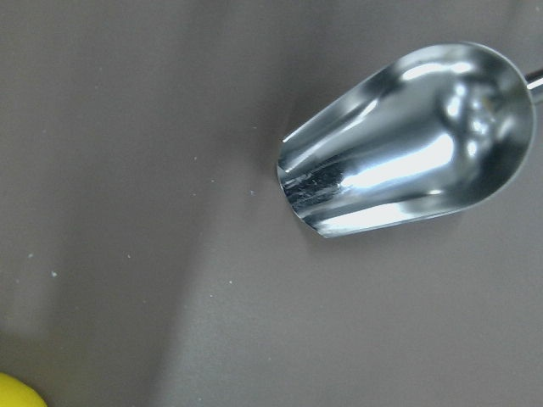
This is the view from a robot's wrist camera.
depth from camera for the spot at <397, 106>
237 mm
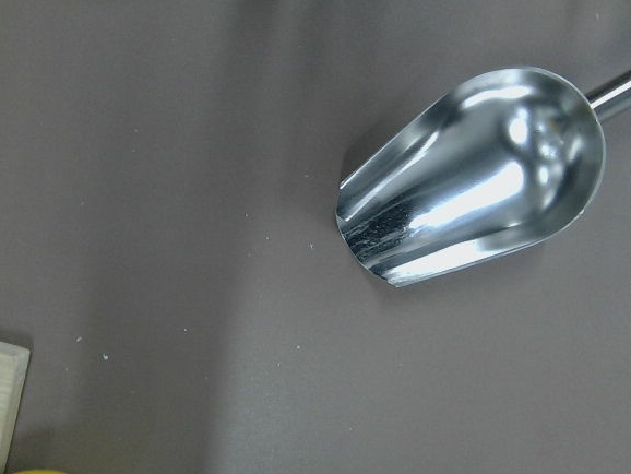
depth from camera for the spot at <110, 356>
310 mm
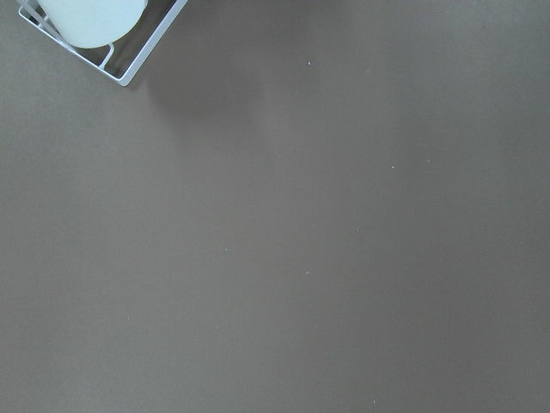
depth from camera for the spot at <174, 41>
409 mm
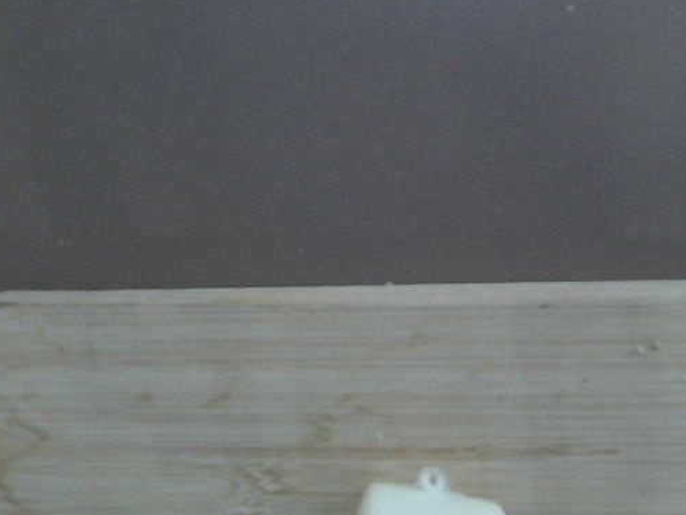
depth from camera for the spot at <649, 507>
150 mm
